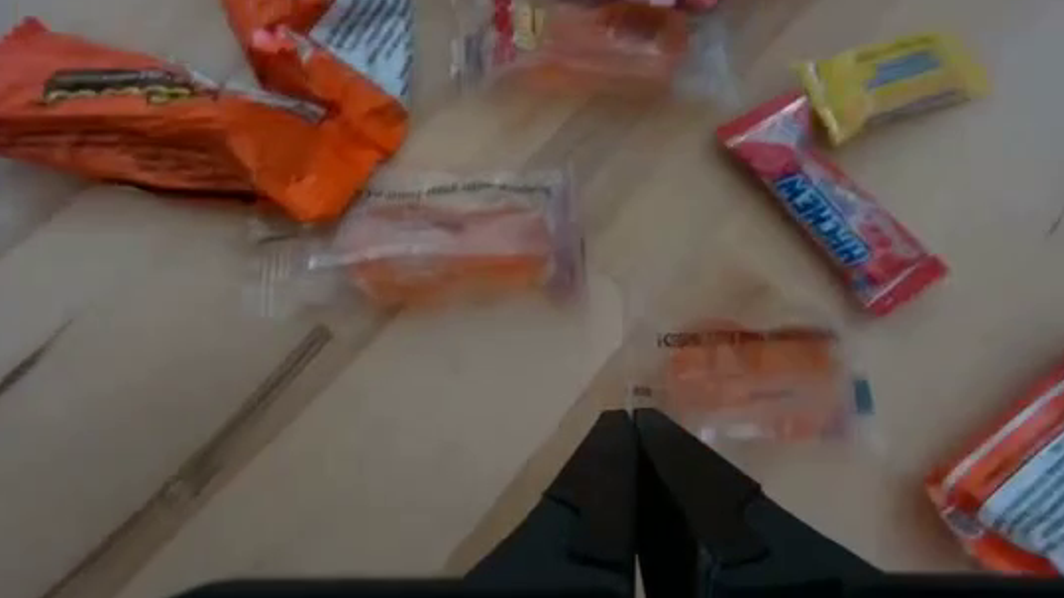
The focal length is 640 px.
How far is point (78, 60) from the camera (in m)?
0.132
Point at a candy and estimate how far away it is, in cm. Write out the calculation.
Location: (886, 266)
Opposite edges: (755, 108), (912, 297)
Apparent span = sqrt((912 - 755)^2 + (297 - 108)^2) = 246 px
Actual span ≈ 6.1 cm
Depth = focal length * actual span / apparent span = 640 * 6.1 / 246 = 15.9 cm
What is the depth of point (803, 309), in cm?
15.6
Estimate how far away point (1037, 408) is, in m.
0.143
